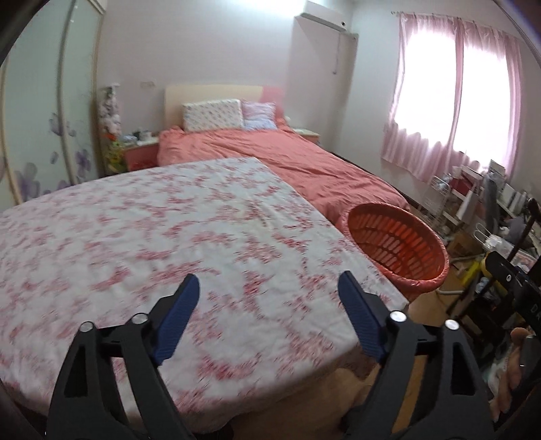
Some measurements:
the spot at [315, 159] depth (from camera)	5.2 ft
camera range to the spot at [240, 370]	0.5 ft
range to the spot at [396, 282]	0.9 ft
